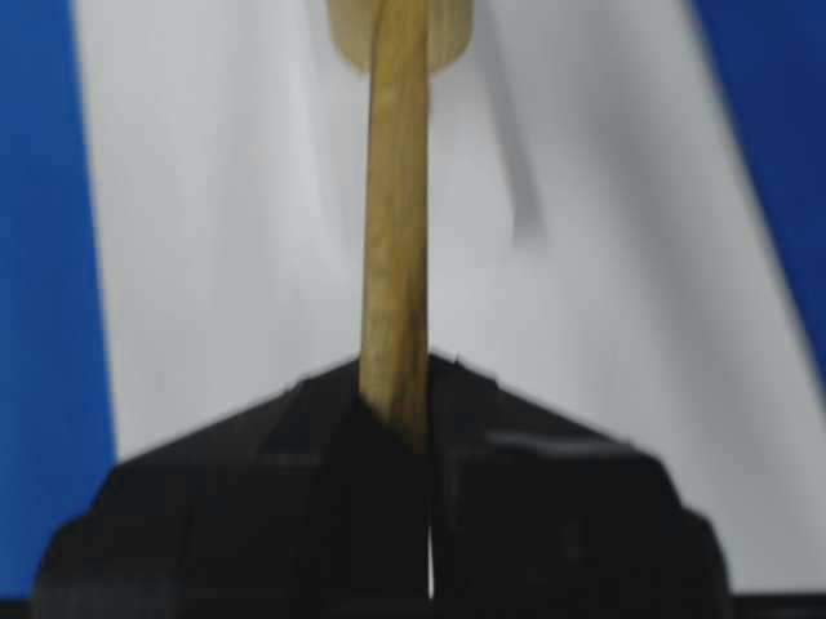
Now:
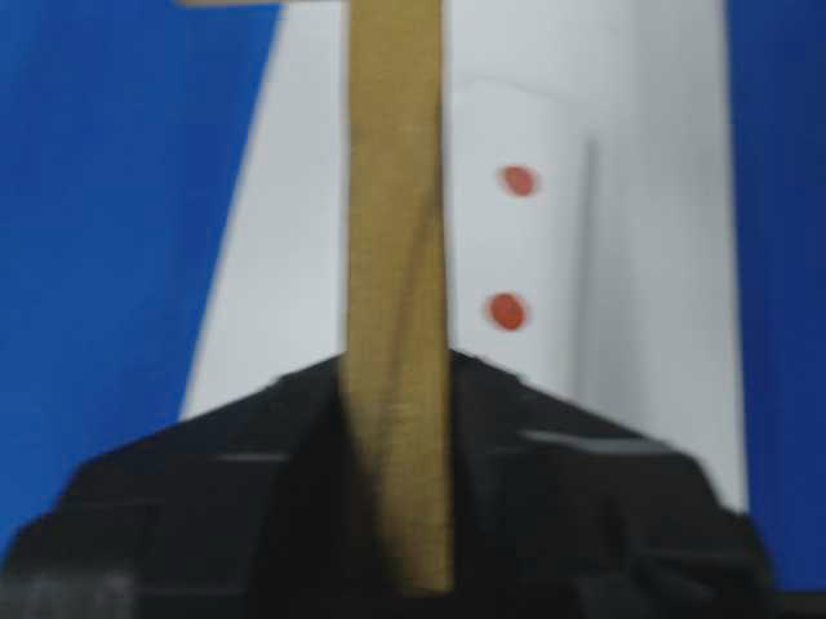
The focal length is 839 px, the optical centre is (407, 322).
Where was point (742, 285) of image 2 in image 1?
out of view
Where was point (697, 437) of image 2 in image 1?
[625, 58]
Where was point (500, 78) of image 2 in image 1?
out of view
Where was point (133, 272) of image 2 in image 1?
[21, 111]
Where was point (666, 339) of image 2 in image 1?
out of view
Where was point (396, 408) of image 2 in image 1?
moved
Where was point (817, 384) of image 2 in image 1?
out of view
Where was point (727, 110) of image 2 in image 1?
out of view
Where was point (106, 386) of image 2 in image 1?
[30, 214]
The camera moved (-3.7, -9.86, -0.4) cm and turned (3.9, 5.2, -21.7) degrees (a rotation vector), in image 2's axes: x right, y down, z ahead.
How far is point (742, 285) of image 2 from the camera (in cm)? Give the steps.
Same point in image 1: out of view, so can't triangulate
Estimated depth ≈ 39.5 cm
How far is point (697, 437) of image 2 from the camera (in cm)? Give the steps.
Same point in image 1: (625, 58)
Lens distortion: small
Without the rotation = (625, 58) rotated by (-3.9, -5.2, 21.7) degrees = (612, 204)
Disparity in y = 204 − 437 = -233 px
Pixels from centre = 204 − 322 = -118 px
Depth = (focal length × move down − pixels from centre × move ahead) / disparity = (839 × (-9.86) − (-118) × (-0.4)) / (-233) = (-8272.54 − 47.2) / (-233) = -8319.74 / (-233) = 35.7 cm
